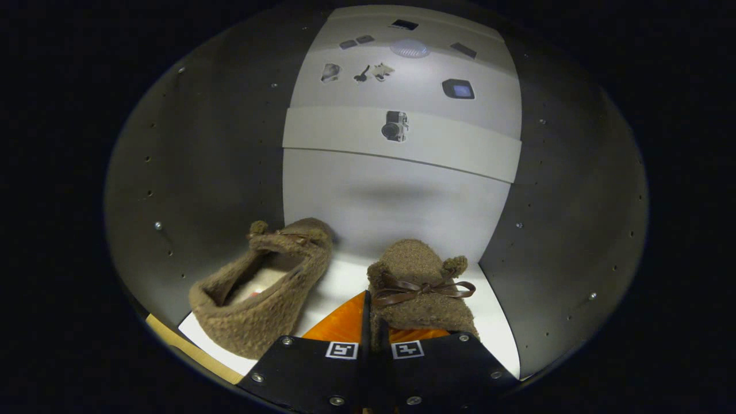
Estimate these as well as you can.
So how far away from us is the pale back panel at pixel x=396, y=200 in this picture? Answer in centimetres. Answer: approximately 24.9 cm
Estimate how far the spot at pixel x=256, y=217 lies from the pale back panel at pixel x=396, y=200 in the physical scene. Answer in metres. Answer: approximately 0.192 m
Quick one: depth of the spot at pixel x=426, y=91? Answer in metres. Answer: approximately 0.186 m
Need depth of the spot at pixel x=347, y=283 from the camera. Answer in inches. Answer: approximately 8.8 in
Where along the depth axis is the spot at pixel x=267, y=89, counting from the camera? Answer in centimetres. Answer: approximately 15.3 cm
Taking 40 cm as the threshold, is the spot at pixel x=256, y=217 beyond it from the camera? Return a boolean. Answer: false
